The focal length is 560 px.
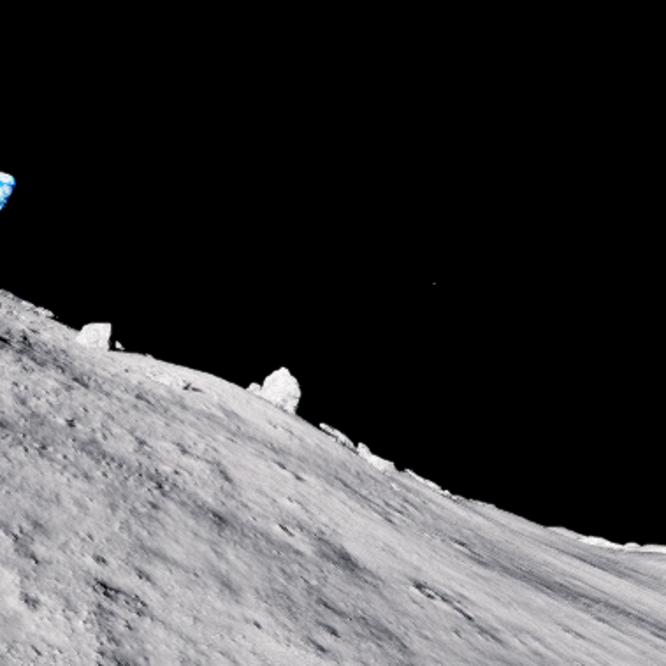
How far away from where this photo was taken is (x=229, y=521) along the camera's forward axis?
1556 centimetres

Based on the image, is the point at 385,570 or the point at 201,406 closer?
the point at 385,570

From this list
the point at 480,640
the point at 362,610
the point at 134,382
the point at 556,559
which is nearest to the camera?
the point at 362,610

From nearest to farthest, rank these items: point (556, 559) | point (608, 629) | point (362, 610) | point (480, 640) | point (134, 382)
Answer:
point (362, 610) → point (480, 640) → point (608, 629) → point (134, 382) → point (556, 559)

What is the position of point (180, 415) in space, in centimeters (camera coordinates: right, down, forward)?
(-831, 459, 2926)

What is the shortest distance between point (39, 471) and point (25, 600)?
241 inches

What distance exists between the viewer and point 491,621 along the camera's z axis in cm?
1606

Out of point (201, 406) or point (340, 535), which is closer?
point (340, 535)

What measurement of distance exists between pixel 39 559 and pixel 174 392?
26.3m

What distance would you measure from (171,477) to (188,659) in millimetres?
9869

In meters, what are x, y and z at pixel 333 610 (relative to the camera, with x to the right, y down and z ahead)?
(-0.02, 6.46, 12.23)

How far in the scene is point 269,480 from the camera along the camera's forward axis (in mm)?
22693

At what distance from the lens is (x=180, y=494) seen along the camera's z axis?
52.8 feet

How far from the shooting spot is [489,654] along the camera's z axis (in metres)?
13.4

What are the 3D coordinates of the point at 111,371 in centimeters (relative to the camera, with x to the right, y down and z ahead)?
(-1422, 263, 3465)

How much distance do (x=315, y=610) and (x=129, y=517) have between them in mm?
5013

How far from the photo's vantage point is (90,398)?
951 inches

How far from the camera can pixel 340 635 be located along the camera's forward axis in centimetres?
1112

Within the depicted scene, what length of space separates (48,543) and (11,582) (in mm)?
1769

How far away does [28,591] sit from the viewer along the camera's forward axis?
26.7 feet

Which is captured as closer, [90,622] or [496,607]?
[90,622]

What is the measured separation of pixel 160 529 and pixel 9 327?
3073 centimetres

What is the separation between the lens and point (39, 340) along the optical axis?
3779cm
